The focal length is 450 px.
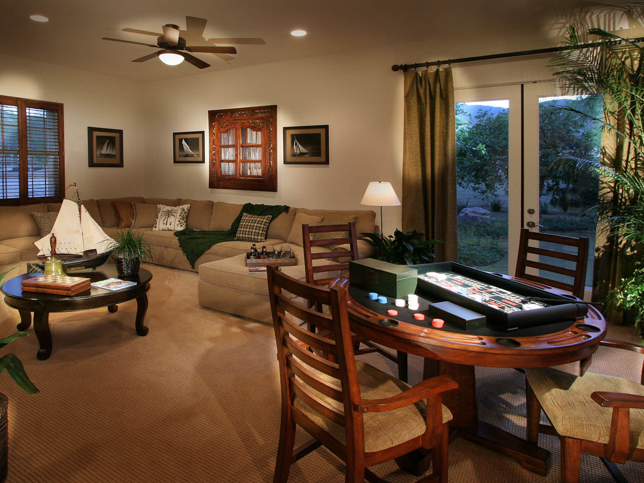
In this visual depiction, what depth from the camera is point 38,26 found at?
4378mm

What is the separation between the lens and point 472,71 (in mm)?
4435

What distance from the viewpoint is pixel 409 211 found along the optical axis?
473 cm

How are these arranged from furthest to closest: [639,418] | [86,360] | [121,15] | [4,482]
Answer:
[121,15] > [86,360] > [4,482] > [639,418]

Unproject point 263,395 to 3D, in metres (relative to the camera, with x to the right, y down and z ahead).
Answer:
(-0.34, 0.89, 2.62)

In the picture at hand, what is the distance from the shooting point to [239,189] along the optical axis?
250 inches

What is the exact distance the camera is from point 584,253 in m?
2.41

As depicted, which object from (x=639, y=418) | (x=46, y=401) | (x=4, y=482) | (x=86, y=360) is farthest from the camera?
(x=86, y=360)

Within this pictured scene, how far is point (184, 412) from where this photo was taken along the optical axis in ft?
8.04

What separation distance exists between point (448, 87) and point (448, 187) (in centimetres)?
98

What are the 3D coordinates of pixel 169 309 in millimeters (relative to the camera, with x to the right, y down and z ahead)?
(-1424, 633, 4202)

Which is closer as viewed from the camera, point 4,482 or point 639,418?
point 639,418

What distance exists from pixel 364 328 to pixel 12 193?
579 cm

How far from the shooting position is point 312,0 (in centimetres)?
359

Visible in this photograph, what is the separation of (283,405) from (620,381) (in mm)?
1376

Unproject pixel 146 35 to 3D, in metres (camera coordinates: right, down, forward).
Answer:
(-1.82, -2.14, 4.68)

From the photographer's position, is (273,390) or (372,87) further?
(372,87)

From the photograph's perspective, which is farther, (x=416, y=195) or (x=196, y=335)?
(x=416, y=195)

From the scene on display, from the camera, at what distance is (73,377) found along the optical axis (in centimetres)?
285

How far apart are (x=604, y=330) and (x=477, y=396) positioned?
42.3 inches

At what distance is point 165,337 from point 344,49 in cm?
364

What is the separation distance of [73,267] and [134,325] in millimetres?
751

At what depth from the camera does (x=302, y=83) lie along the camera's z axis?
5566 millimetres
